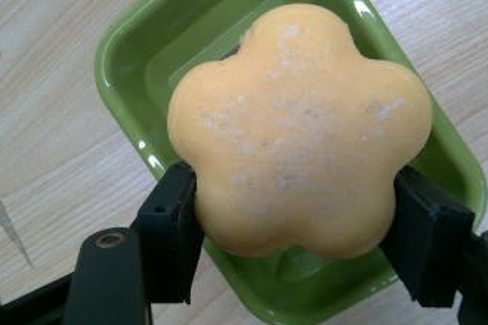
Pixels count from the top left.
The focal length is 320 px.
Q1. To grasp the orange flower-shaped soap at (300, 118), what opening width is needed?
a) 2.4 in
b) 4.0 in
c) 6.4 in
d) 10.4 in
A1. a

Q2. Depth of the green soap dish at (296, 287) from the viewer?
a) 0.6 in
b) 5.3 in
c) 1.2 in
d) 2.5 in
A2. b

